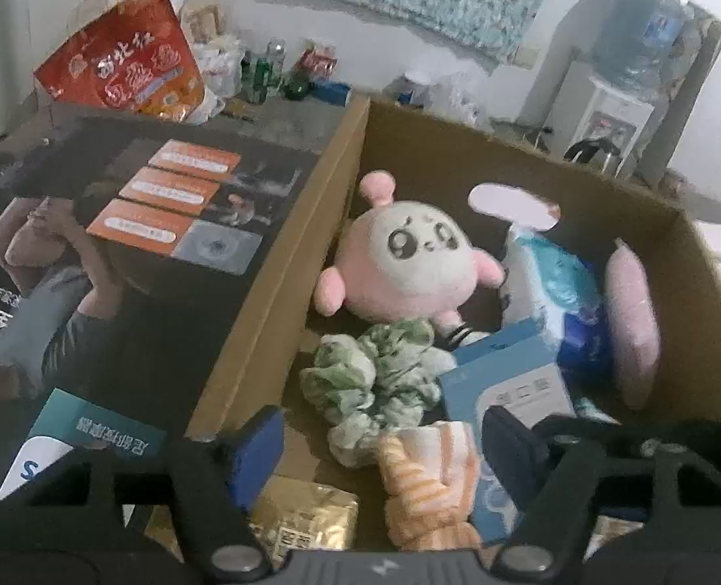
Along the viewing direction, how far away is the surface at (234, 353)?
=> about 176mm
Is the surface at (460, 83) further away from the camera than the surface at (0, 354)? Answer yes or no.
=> yes
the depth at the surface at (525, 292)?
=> about 333mm
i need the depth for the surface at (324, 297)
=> about 303mm
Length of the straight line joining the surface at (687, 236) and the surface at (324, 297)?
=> about 290mm
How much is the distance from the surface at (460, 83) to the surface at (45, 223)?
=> about 1603mm
